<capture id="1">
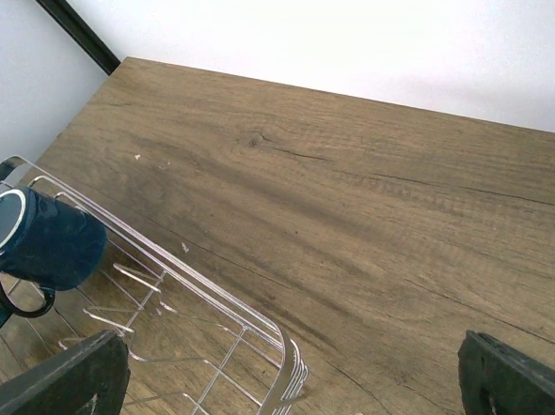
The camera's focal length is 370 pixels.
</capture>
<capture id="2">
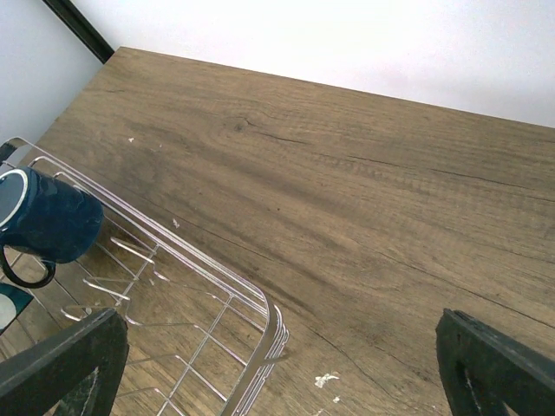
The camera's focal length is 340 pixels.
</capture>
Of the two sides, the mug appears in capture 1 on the left.
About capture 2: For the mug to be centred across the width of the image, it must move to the right.
